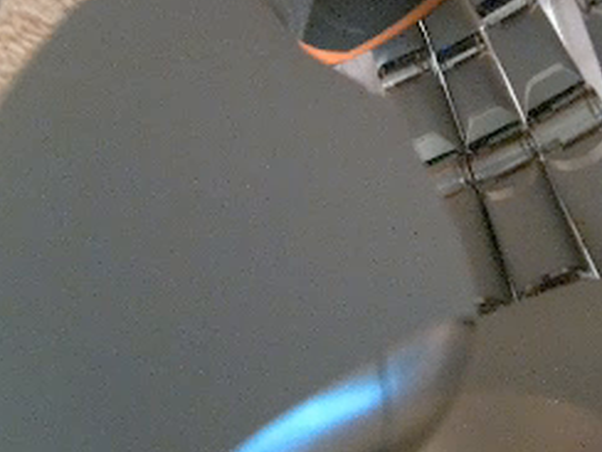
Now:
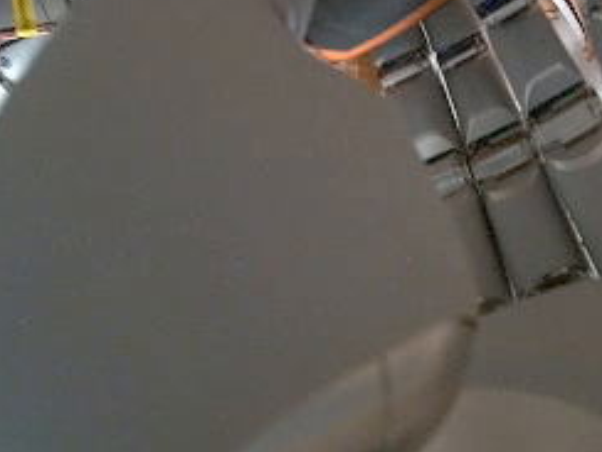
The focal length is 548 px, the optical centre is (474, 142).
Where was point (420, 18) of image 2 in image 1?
moved
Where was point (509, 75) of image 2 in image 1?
moved
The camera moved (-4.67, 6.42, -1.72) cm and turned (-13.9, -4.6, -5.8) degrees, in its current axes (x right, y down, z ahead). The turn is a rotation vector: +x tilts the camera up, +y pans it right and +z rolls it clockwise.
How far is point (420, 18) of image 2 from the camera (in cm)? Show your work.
Same point in image 1: it moved, so can't triangulate
Depth ~ 12.8 cm
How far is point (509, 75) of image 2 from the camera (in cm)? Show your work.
Same point in image 1: it moved, so can't triangulate
Depth ~ 12.7 cm
